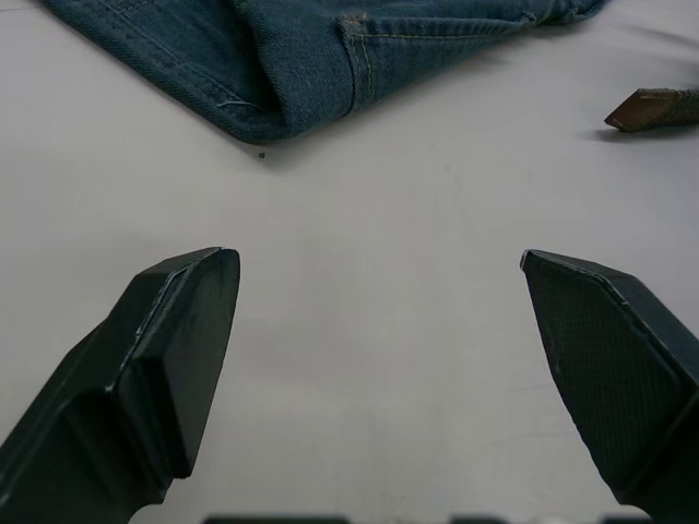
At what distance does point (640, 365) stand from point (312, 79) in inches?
6.61

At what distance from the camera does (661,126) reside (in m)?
0.28

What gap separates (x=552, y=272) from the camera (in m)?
0.09

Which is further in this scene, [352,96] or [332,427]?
[352,96]

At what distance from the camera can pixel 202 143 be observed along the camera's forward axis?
0.644ft

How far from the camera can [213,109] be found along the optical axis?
19.3 centimetres

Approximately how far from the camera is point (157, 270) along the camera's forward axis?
2.87 inches

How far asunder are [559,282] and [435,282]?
0.270 ft

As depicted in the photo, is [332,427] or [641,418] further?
[332,427]

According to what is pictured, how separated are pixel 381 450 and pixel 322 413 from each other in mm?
21

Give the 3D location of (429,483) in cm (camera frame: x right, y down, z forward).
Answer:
(2.4, 6.6, 12.7)

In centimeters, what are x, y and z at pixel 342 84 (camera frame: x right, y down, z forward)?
(-0.4, -8.2, 19.7)

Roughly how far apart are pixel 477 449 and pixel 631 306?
8.4 cm

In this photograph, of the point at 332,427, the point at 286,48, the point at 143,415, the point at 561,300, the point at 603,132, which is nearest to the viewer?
the point at 143,415

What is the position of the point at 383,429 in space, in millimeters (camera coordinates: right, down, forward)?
(10, 52, 133)

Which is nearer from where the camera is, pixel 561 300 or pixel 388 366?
pixel 561 300

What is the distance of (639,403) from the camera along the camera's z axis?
0.06 m

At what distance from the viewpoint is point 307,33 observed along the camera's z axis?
0.20m

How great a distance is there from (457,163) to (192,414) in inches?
7.23

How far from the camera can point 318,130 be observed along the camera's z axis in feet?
0.70

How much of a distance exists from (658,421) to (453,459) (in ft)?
0.27

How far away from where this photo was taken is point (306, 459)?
0.12 m

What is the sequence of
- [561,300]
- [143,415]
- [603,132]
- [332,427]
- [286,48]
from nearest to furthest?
[143,415], [561,300], [332,427], [286,48], [603,132]
